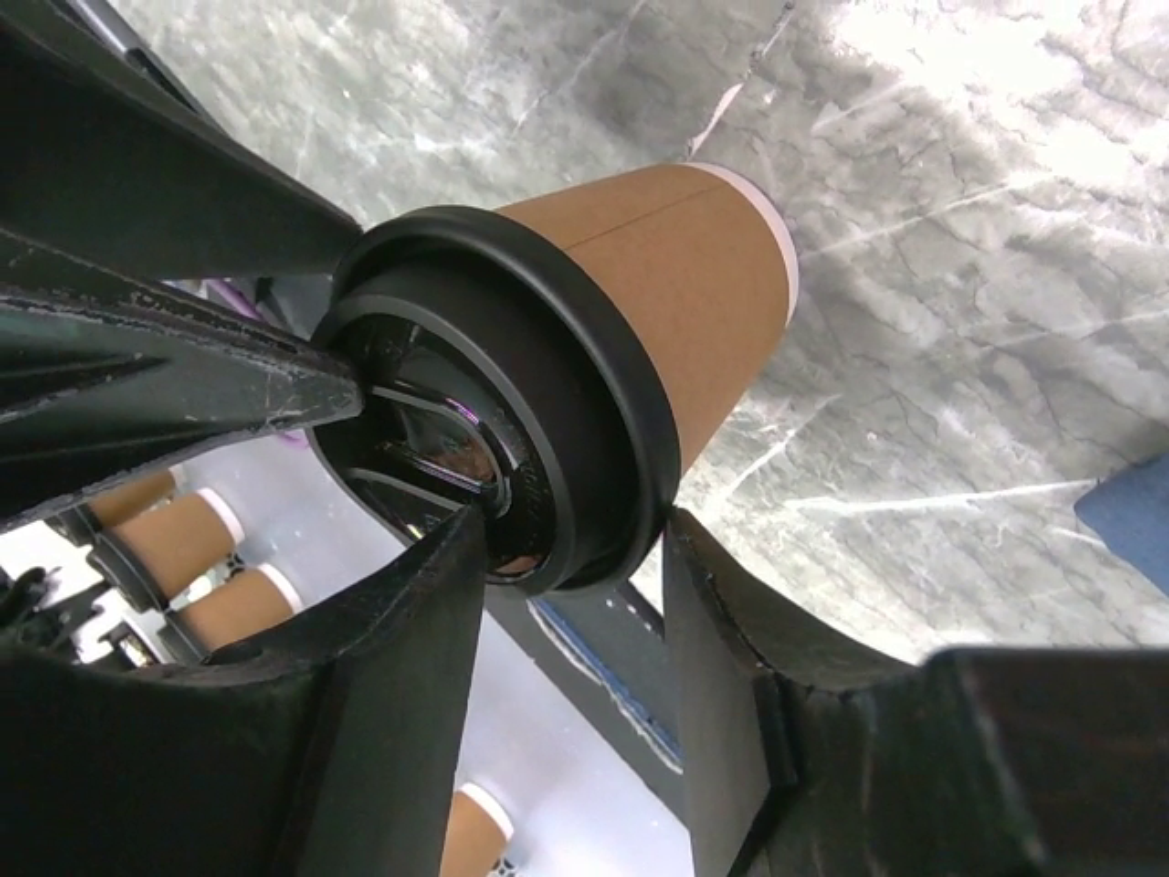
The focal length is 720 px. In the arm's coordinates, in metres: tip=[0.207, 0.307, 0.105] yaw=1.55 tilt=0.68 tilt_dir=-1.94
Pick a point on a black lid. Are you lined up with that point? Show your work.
Black lid: at (517, 401)
Where the gripper would land if lowered straight down: (572, 523)
Gap right in the picture ≈ -0.001 m
Gap up in the picture ≈ 0.037 m
Picture right, in the arm's axes = (cos(yaw), sin(yaw)) = (cos(1.55), sin(1.55)) = (0.021, 1.000)
Picture up, in the arm's axes = (-sin(yaw), cos(yaw)) = (-1.000, 0.021)
Move = gap right × picture right + gap up × picture up = -0.001 × (0.021, 1.000) + 0.037 × (-1.000, 0.021) = (-0.037, 0.000) m
Target = tip + move = (0.207, 0.307) + (-0.037, 0.000) = (0.170, 0.307) m
Length of the move = √((-0.037)² + 0.000²) = 0.037 m
Lined up (within 0.02 m)? 0.037 ≥ 0.02, so no
